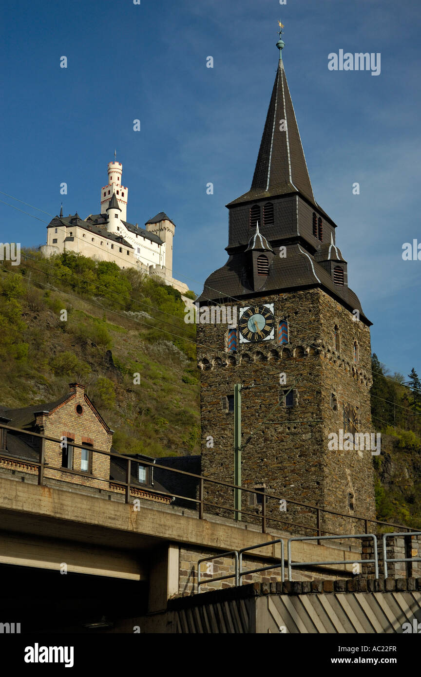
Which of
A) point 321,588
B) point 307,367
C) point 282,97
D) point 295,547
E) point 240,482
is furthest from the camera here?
point 282,97

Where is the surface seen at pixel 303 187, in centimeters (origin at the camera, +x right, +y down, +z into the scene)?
(474, -771, 4788)

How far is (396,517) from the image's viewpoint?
7775 centimetres

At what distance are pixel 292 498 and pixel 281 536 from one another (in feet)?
50.3

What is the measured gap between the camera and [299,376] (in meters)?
41.0

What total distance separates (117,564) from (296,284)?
25233 millimetres

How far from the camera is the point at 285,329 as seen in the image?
42.2 m

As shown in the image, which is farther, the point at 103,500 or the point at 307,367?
the point at 307,367

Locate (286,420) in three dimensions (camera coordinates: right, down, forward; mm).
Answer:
(3261, 3512, 40312)

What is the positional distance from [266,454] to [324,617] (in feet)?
85.6

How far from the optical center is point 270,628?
46.1 feet

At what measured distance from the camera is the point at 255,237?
44656 mm

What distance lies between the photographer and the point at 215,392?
139 ft

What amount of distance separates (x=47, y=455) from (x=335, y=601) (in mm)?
21515

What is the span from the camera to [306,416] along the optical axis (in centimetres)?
4006

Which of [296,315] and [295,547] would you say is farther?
[296,315]

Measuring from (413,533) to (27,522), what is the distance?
663 cm

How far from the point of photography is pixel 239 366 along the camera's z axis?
42.5 m

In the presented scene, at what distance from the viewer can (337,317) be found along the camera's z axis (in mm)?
43969

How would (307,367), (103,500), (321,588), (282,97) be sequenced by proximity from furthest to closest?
1. (282,97)
2. (307,367)
3. (103,500)
4. (321,588)

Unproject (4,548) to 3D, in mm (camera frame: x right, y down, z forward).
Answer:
(-3673, 3733, 16672)

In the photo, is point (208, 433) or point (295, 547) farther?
point (208, 433)

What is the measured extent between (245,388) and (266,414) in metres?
1.85
